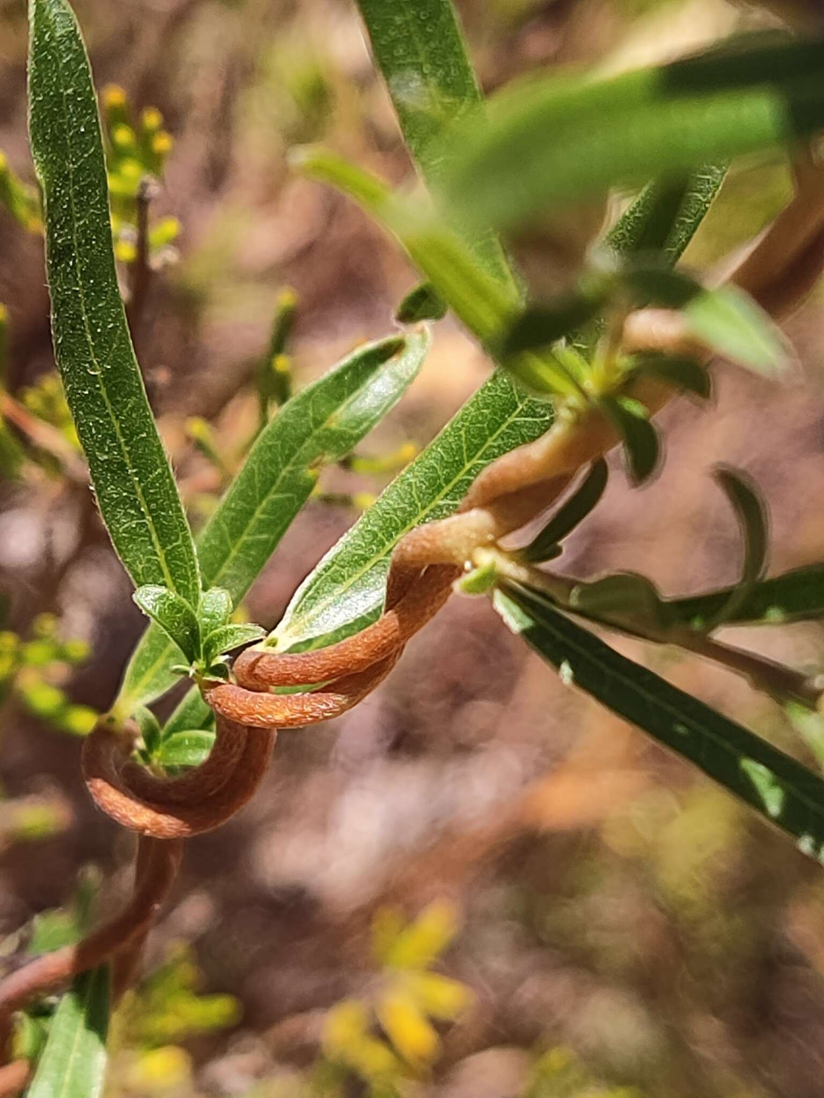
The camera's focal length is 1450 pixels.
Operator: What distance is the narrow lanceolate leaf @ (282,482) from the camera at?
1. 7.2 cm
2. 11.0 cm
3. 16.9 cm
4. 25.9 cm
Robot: 2
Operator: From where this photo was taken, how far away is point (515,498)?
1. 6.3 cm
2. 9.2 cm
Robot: 2
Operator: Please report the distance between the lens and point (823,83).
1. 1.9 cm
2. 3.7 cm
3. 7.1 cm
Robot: 3
